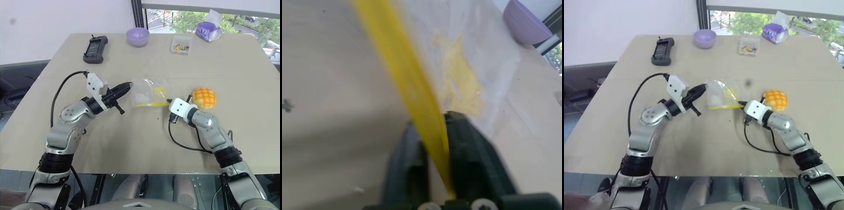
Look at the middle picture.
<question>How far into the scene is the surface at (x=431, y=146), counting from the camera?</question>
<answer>66 millimetres.</answer>
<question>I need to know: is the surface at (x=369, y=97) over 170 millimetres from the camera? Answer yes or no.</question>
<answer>No.</answer>
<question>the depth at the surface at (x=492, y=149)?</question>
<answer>66 millimetres.</answer>
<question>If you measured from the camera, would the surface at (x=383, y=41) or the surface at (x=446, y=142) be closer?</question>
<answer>The surface at (x=446, y=142).</answer>
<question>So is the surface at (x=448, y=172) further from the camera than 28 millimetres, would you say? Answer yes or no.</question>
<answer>Yes.</answer>
